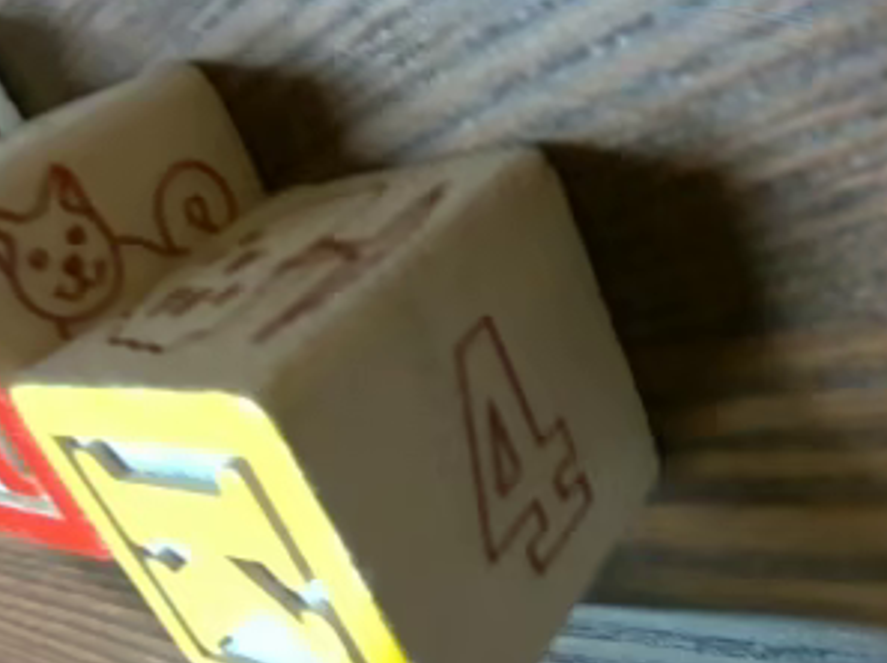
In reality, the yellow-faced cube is 40 millimeters wide.
